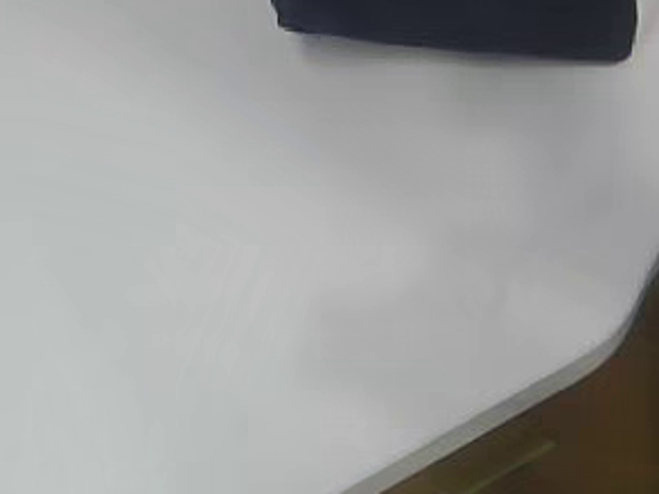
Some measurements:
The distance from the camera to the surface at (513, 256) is 39.0 cm.
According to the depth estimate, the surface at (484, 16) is 43.4 cm from the camera.
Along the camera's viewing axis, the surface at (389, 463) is 35.3 cm out.
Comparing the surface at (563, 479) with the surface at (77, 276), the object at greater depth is the surface at (563, 479).
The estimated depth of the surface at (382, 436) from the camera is 35.7 cm.
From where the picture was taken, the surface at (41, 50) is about 46.9 cm away.
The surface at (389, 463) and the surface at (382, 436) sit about 0.9 cm from each other.
